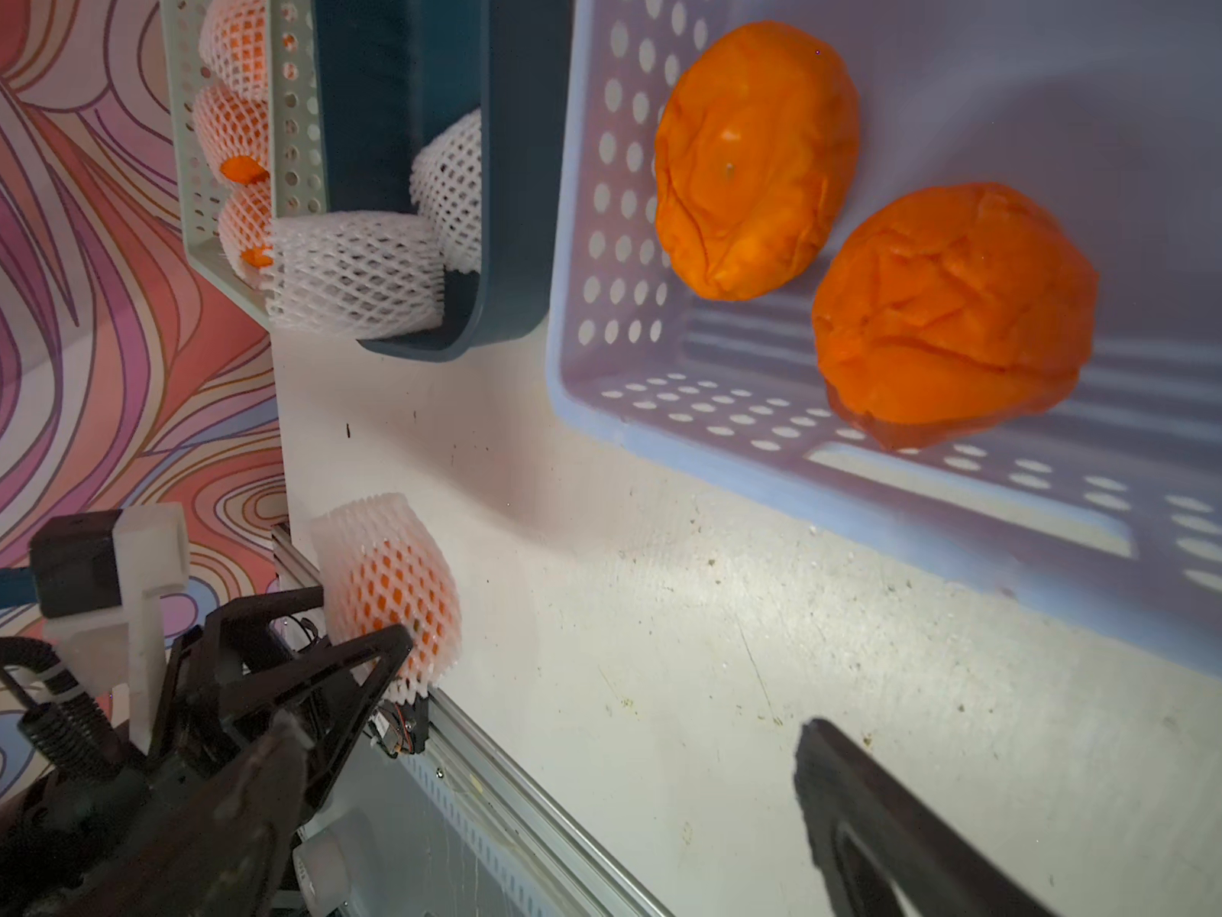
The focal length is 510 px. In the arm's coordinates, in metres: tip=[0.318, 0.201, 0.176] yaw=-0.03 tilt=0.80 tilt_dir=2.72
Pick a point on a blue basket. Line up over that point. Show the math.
Blue basket: at (1126, 510)
Where the gripper would land: (834, 533)
Offset right in the picture ≈ 0.075 m
Offset up in the picture ≈ 0.032 m
Picture right, in the arm's axes = (cos(yaw), sin(yaw)) = (cos(-0.03), sin(-0.03)) = (1.000, -0.030)
Picture up, in the arm's axes = (-sin(yaw), cos(yaw)) = (0.030, 1.000)
Move = offset right × picture right + offset up × picture up = 0.075 × (1.000, -0.030) + 0.032 × (0.030, 1.000) = (0.076, 0.030) m
Target = tip + move = (0.318, 0.201) + (0.076, 0.030) = (0.394, 0.231) m
Distance to move = √(0.076² + 0.030²) = 0.082 m
Lined up already (within 0.02 m)? 0.082 ≥ 0.02, so no
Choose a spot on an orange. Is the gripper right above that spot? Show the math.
Orange: at (760, 122)
Where the gripper would land: (834, 533)
Offset right in the picture ≈ -0.018 m
Offset up in the picture ≈ 0.134 m
Picture right, in the arm's axes = (cos(yaw), sin(yaw)) = (cos(-0.03), sin(-0.03)) = (1.000, -0.030)
Picture up, in the arm's axes = (-sin(yaw), cos(yaw)) = (0.030, 1.000)
Move = offset right × picture right + offset up × picture up = -0.018 × (1.000, -0.030) + 0.134 × (0.030, 1.000) = (-0.014, 0.135) m
Target = tip + move = (0.318, 0.201) + (-0.014, 0.135) = (0.304, 0.336) m
Distance to move = √((-0.014)² + 0.135²) = 0.136 m
Lined up (within 0.02 m)? 0.136 ≥ 0.02, so no
